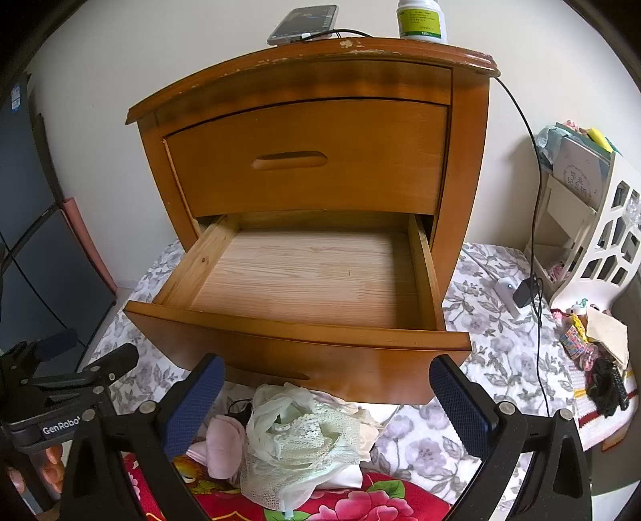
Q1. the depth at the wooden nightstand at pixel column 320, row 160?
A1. Depth: 27.7 centimeters.

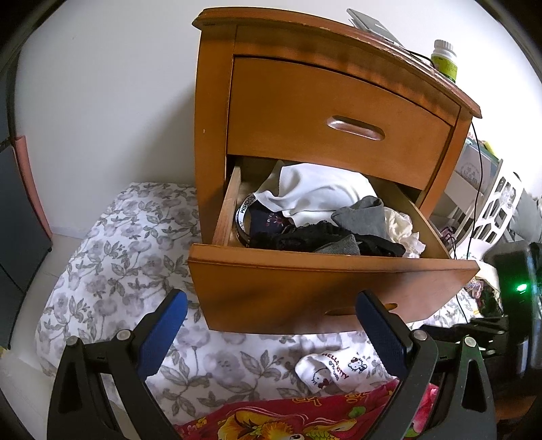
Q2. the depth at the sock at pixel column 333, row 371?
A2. Depth: 28.8 centimeters.

